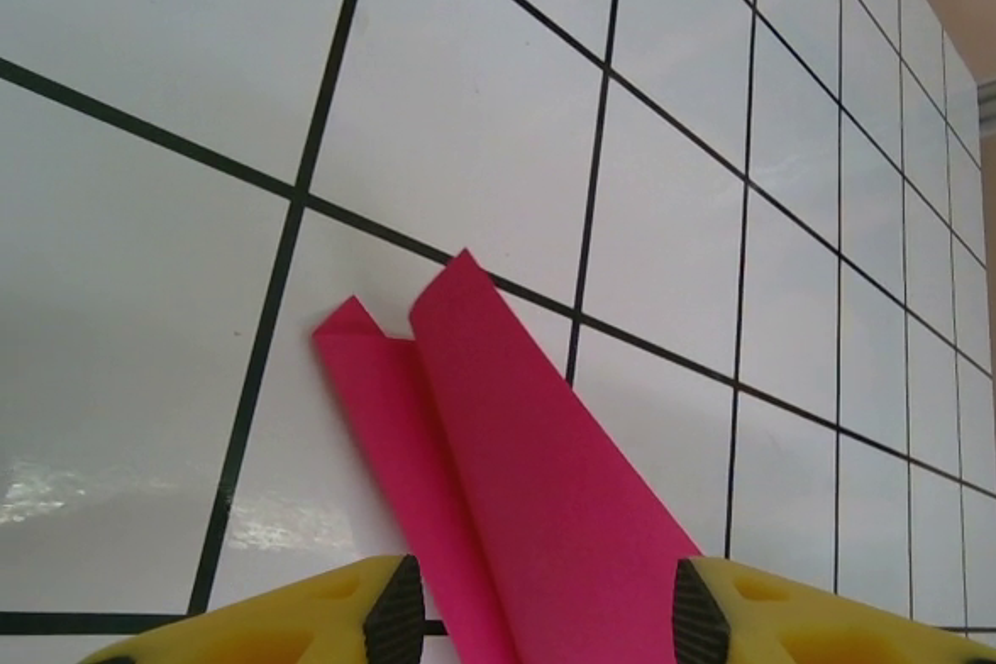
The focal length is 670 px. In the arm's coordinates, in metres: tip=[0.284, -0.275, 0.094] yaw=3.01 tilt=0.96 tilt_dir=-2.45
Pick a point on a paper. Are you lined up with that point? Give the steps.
Paper: pixel (547, 549)
Spot straight below the gripper: (287, 537)
Gap right in the picture ≈ 0.060 m
Gap up in the picture ≈ -0.005 m
Picture right, in the arm's axes = (cos(yaw), sin(yaw)) = (cos(3.01), sin(3.01)) = (-0.991, 0.131)
Picture up, in the arm's axes = (-sin(yaw), cos(yaw)) = (-0.131, -0.991)
Move = gap right × picture right + gap up × picture up = 0.060 × (-0.991, 0.131) + (-0.005) × (-0.131, -0.991) = (-0.059, 0.013) m
Target = tip + move = (0.284, -0.275) + (-0.059, 0.013) = (0.225, -0.262) m
Distance to move = √((-0.059)² + 0.013²) = 0.060 m
Lined up (within 0.02 m)? 0.060 ≥ 0.02, so no
